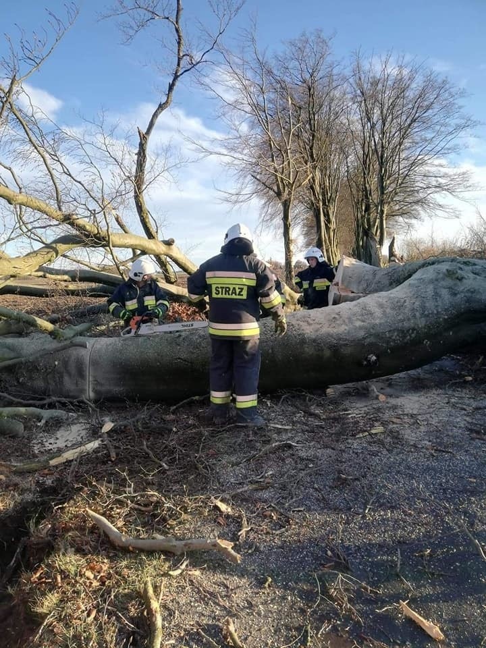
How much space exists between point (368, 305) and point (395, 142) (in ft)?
65.9

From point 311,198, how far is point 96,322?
1393cm

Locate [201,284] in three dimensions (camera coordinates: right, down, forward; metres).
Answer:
(-0.35, -0.34, 3.90)

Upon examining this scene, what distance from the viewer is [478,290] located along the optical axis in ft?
14.9

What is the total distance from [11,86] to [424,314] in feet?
23.5

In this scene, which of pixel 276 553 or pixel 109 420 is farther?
pixel 109 420

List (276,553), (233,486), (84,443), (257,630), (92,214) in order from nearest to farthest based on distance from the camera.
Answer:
(257,630)
(276,553)
(233,486)
(84,443)
(92,214)

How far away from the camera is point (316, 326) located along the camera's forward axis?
4258mm

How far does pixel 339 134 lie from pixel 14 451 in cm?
2119

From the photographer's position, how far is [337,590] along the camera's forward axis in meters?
2.06

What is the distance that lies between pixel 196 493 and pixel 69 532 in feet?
2.45

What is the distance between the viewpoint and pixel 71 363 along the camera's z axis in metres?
4.33

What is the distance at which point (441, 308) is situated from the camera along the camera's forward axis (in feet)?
14.4

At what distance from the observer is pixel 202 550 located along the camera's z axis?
235 centimetres

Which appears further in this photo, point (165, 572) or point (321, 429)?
point (321, 429)

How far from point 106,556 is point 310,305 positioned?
5415 millimetres

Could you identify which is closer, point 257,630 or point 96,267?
point 257,630

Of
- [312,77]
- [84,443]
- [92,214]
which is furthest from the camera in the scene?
[312,77]

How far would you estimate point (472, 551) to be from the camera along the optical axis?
2244 millimetres

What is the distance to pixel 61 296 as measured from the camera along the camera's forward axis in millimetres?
8523

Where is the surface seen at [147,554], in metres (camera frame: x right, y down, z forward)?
(-0.48, 1.16, 2.31)

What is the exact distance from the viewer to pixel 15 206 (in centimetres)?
613

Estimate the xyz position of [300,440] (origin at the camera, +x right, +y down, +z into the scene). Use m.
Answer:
(0.44, 0.88, 3.46)
